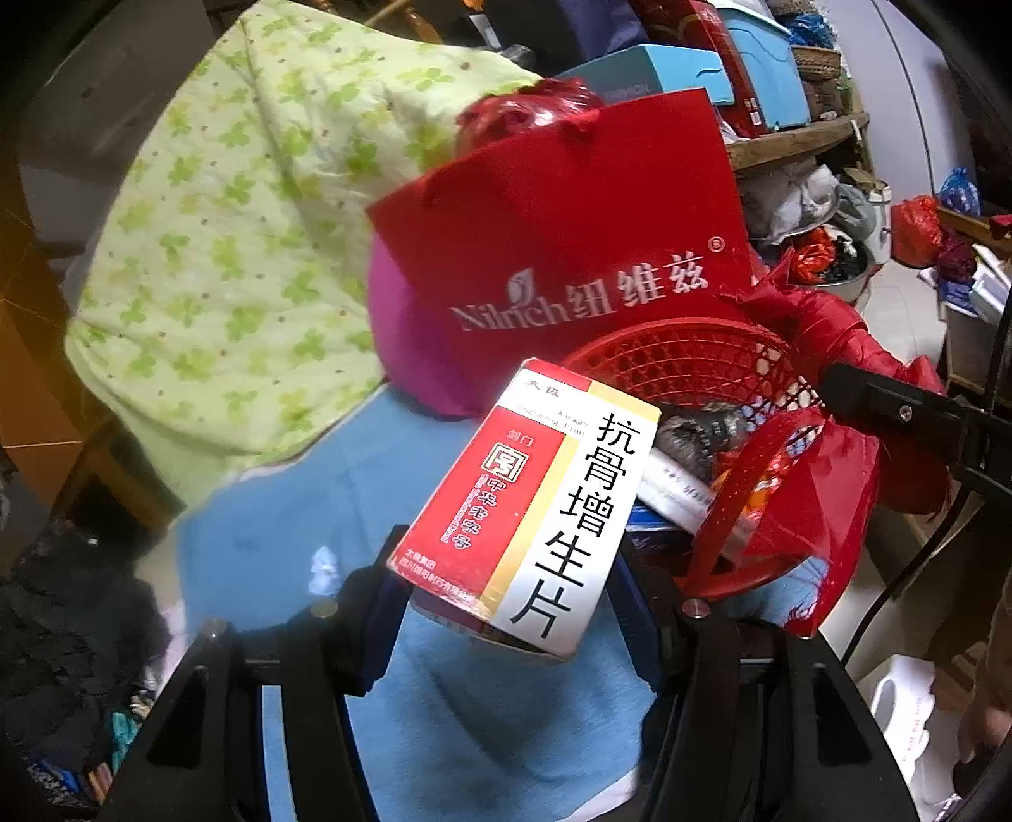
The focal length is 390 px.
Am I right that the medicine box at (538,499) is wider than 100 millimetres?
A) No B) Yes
A
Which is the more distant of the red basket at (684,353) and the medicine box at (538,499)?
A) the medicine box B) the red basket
B
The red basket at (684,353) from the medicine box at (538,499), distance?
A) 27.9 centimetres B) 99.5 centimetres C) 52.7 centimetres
A
